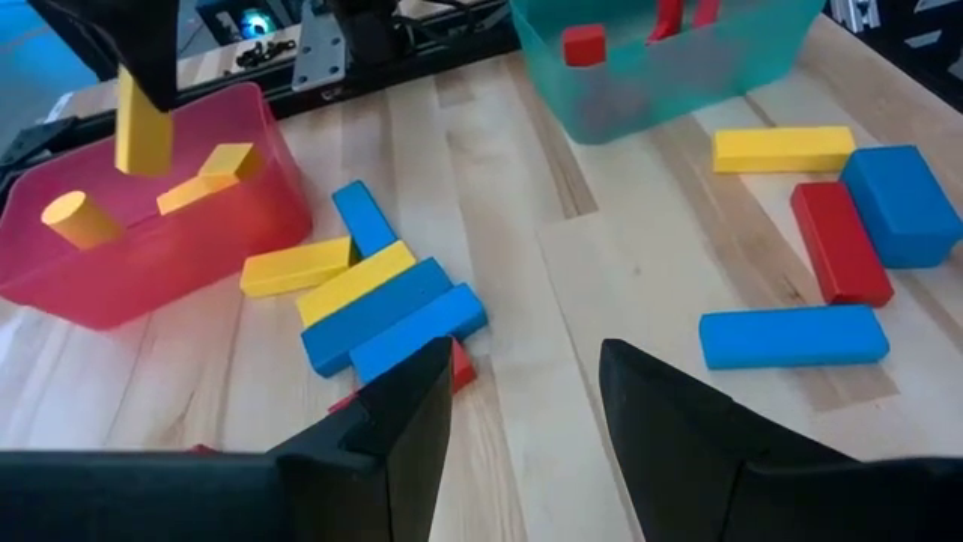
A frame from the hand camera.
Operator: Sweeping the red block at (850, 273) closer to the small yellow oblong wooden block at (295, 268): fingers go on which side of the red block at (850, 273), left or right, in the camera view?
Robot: Right
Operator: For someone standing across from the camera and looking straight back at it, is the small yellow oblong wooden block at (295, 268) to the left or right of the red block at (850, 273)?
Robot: Right
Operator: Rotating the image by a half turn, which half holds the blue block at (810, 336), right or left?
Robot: Left
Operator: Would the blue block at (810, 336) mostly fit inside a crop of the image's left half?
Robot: No
